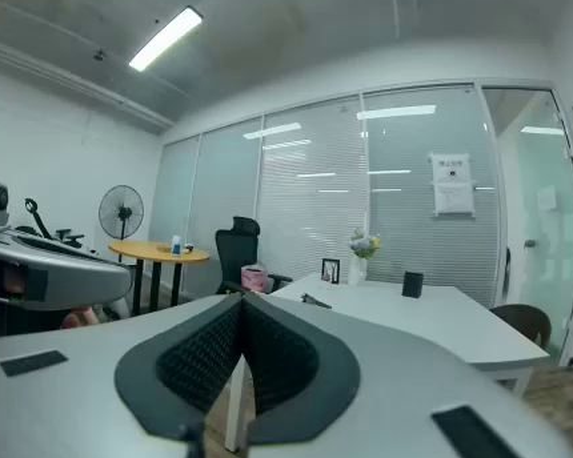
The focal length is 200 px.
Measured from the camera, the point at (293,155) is 6.4 feet away.
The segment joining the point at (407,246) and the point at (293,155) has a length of 4.2 feet.
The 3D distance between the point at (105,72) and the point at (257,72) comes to 8.4 feet.
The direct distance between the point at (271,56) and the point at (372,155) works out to 6.2 feet.
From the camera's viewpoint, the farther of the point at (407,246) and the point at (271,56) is the point at (271,56).
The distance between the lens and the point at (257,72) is 7.1 feet.
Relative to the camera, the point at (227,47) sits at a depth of 6.7 feet.
